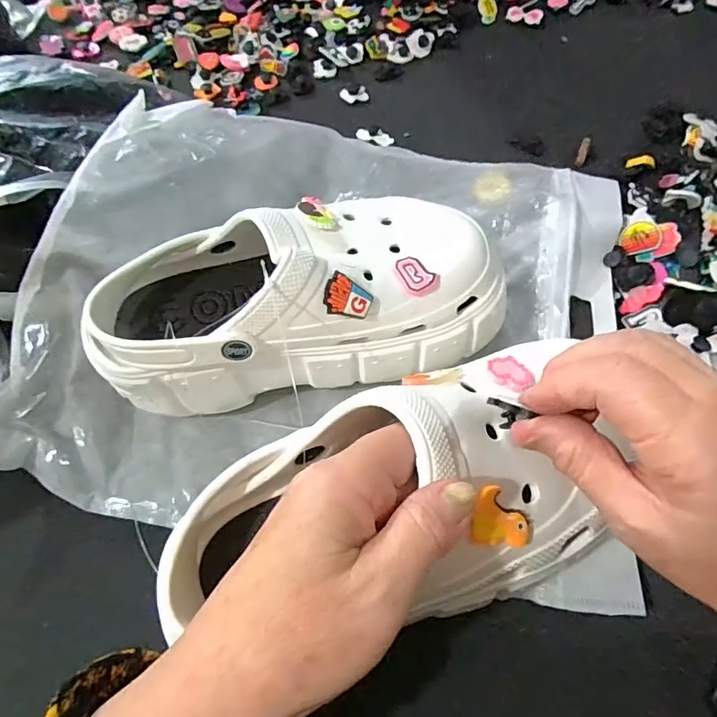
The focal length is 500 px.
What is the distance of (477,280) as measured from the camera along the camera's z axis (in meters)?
0.284

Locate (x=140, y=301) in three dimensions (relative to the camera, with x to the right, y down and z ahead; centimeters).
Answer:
(-13.2, -3.5, 30.1)

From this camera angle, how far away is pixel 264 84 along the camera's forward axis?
48.5 centimetres

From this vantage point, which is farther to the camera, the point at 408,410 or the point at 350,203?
the point at 350,203

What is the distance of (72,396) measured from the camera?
314mm

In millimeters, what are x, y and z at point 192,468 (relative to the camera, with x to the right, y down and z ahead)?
(-106, 70, 317)

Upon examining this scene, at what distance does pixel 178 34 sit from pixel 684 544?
604 millimetres

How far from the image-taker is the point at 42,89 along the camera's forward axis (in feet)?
1.135

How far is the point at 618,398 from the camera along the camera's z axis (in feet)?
0.538

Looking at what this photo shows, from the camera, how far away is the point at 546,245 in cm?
35.7

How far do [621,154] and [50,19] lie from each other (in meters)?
0.606

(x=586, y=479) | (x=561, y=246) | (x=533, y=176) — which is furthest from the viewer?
(x=533, y=176)

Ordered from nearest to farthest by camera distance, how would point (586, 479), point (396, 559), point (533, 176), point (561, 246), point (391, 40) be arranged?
point (396, 559), point (586, 479), point (561, 246), point (533, 176), point (391, 40)

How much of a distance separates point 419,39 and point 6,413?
48.9cm

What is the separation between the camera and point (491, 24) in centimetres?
52.1

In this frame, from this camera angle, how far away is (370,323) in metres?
0.271

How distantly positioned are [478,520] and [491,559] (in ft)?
0.068

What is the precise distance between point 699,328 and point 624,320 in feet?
0.143

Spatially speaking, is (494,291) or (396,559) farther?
(494,291)

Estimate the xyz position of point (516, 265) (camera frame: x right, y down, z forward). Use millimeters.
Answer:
(115, -68, 362)

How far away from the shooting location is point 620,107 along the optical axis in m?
0.450

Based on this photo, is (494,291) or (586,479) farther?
(494,291)

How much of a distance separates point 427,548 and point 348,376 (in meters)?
0.153
